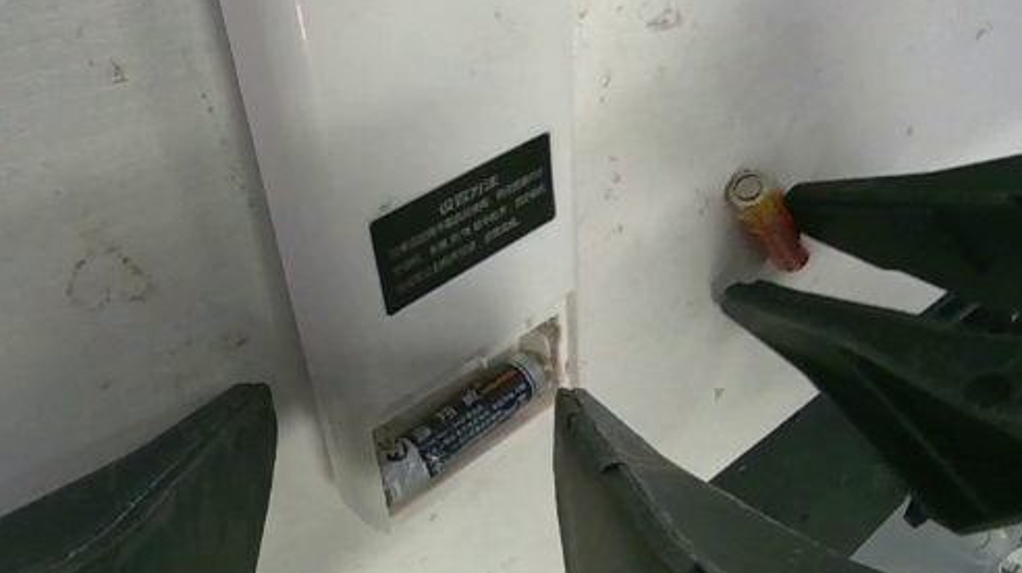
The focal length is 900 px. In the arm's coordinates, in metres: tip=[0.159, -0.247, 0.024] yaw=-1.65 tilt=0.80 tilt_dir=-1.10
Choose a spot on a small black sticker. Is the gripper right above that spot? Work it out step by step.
Small black sticker: pixel (472, 216)
Going straight down, the gripper lands at: (403, 397)
Error right in the image ~ 0.013 m
Error up in the image ~ 0.029 m
Image right, in the arm's axes = (cos(yaw), sin(yaw)) = (cos(-1.65), sin(-1.65)) = (-0.079, -0.997)
Image up, in the arm's axes = (-sin(yaw), cos(yaw)) = (0.997, -0.079)
Move = error right * image right + error up * image up = 0.013 * (-0.079, -0.997) + 0.029 * (0.997, -0.079) = (0.028, -0.015) m
New position = tip + move = (0.159, -0.247) + (0.028, -0.015) = (0.187, -0.262) m
Length of the move = sqrt(0.028**2 + (-0.015)**2) = 0.032 m
Lined up (within 0.02 m)? 0.032 >= 0.02, so no
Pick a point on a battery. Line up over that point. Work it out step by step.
Battery: pixel (501, 391)
Going straight down, the gripper lands at: (403, 397)
Error right in the image ~ 0.027 m
Error up in the image ~ -0.014 m
Image right, in the arm's axes = (cos(yaw), sin(yaw)) = (cos(-1.65), sin(-1.65)) = (-0.079, -0.997)
Image up, in the arm's axes = (-sin(yaw), cos(yaw)) = (0.997, -0.079)
Move = error right * image right + error up * image up = 0.027 * (-0.079, -0.997) + (-0.014) * (0.997, -0.079) = (-0.016, -0.026) m
New position = tip + move = (0.159, -0.247) + (-0.016, -0.026) = (0.143, -0.273) m
Length of the move = sqrt((-0.016)**2 + (-0.026)**2) = 0.031 m
Lined up before the move (within 0.02 m)? 0.031 >= 0.02, so no
